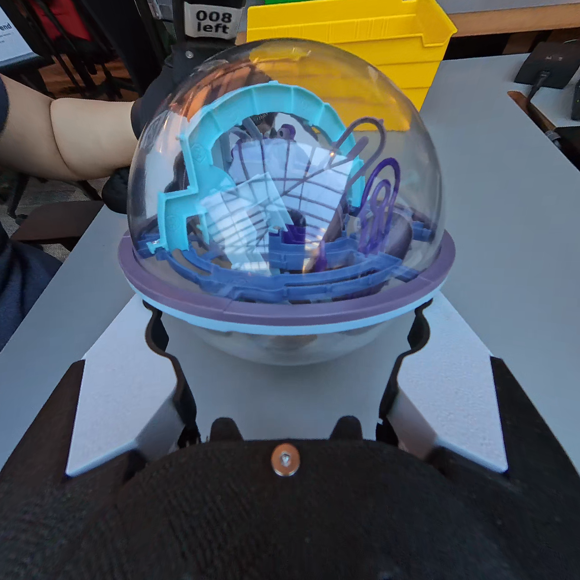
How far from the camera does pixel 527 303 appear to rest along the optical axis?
0.664ft

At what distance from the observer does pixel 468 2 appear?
0.474 meters

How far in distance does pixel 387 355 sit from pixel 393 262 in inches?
4.88

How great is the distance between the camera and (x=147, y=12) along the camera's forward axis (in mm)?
516

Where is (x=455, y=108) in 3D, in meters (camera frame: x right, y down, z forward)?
(0.258, -0.282, 0.378)

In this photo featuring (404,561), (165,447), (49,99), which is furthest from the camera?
(49,99)

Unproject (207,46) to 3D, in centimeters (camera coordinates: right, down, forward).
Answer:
(-6.3, -18.7, 18.7)

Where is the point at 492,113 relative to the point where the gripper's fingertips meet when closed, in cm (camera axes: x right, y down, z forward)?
(30.3, -24.9, 20.9)

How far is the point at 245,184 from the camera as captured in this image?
8.8 centimetres

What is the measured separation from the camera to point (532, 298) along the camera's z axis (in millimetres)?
205

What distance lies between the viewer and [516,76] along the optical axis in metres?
0.417

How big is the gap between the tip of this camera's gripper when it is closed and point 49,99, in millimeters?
415

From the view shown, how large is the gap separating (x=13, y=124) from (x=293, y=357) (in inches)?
16.87

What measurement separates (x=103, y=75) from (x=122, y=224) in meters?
3.326

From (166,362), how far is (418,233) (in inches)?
3.95

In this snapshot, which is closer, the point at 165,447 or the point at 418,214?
the point at 165,447

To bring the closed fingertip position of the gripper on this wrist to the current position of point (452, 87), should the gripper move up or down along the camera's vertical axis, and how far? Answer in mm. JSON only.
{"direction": "up", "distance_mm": 332}

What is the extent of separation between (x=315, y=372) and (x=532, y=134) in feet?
1.418

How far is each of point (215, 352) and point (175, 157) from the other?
0.152 metres

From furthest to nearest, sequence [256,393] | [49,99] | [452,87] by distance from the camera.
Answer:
[452,87] > [49,99] > [256,393]

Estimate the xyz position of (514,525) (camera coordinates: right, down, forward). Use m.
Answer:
(0.041, 0.043, 0.045)

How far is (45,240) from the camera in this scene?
425mm

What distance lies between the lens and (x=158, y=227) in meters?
0.092

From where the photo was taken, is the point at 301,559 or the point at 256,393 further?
the point at 256,393

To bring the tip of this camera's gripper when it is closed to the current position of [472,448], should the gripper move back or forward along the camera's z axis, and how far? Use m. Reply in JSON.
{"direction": "back", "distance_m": 0.098}

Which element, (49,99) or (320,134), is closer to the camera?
(320,134)

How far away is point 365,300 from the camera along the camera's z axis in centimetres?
8.2
